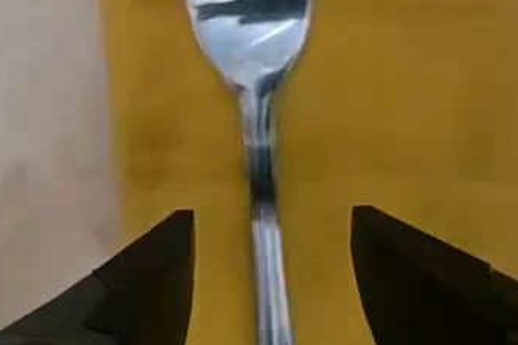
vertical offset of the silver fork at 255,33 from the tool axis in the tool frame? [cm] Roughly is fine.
4 cm up.
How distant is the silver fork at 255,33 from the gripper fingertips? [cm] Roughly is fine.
4 cm.
